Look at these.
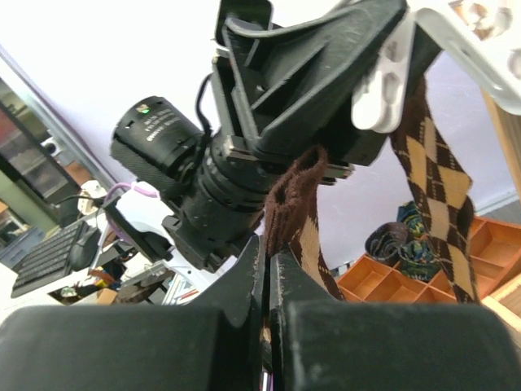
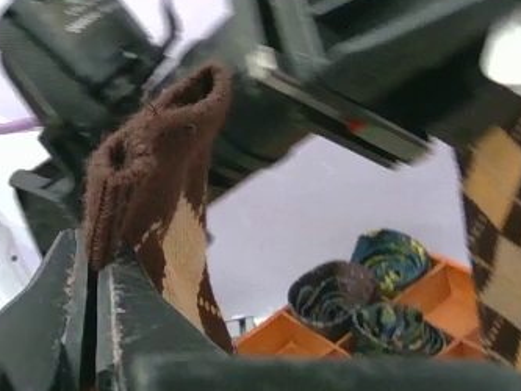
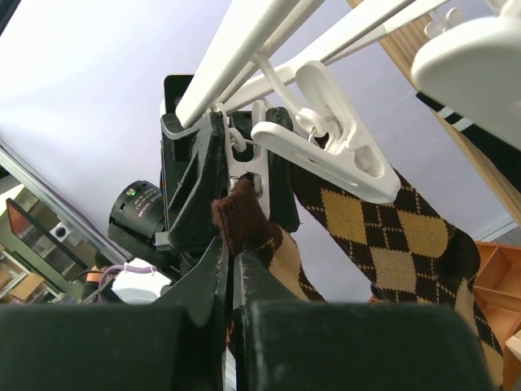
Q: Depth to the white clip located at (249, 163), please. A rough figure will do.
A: About 0.15 m
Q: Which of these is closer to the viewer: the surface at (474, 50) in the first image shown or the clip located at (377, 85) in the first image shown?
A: The surface at (474, 50) in the first image shown
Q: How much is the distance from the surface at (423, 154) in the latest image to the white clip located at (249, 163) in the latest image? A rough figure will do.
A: About 0.65 m
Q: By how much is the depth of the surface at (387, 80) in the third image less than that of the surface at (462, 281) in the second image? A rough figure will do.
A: 0.14 m
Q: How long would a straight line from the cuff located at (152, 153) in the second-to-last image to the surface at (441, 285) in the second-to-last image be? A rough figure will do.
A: About 0.72 m
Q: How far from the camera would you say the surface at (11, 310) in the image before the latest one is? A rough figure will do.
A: About 0.09 m
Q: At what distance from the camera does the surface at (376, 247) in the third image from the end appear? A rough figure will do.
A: About 0.71 m
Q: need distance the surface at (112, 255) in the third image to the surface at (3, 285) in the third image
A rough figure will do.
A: About 3.97 m
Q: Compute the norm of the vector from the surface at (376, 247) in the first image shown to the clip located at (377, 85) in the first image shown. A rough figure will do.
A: About 0.62 m
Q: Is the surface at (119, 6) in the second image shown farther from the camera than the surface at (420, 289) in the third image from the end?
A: No
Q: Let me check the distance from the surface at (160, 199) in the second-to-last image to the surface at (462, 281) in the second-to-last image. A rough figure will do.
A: About 0.71 m
